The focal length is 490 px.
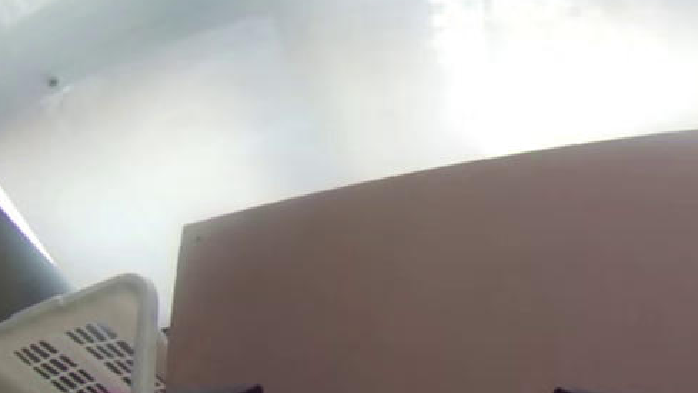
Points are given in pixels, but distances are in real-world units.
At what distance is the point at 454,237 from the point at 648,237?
19.5 cm

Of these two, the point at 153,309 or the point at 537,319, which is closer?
the point at 537,319

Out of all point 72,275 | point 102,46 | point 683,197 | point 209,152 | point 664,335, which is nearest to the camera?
point 664,335

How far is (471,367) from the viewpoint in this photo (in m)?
0.370

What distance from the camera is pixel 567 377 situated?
34.4 centimetres

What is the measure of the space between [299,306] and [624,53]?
0.531 metres

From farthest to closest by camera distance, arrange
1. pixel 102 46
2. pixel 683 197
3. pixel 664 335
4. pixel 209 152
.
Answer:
pixel 209 152 → pixel 102 46 → pixel 683 197 → pixel 664 335

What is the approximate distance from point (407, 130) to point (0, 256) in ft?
2.538

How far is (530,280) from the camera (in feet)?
1.355

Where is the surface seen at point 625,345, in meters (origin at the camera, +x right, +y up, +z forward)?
(0.229, -0.118, 0.348)

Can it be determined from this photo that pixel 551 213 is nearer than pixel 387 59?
Yes

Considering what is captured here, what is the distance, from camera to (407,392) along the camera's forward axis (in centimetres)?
36.9

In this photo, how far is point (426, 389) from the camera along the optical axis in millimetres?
366

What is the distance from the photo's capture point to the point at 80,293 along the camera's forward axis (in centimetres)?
50.7

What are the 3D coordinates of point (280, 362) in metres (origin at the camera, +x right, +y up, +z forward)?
(-0.062, -0.143, 0.413)

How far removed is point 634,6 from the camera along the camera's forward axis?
1.746 ft

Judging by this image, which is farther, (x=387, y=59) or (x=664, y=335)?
(x=387, y=59)

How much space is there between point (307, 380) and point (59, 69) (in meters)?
0.505

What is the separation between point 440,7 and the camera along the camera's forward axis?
1.801 feet

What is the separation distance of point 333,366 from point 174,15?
0.431 m

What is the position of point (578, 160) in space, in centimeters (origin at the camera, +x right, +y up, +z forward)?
(25.0, 4.6, 50.1)

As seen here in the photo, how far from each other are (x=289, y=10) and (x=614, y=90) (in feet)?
1.474

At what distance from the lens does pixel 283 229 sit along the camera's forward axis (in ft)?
1.707
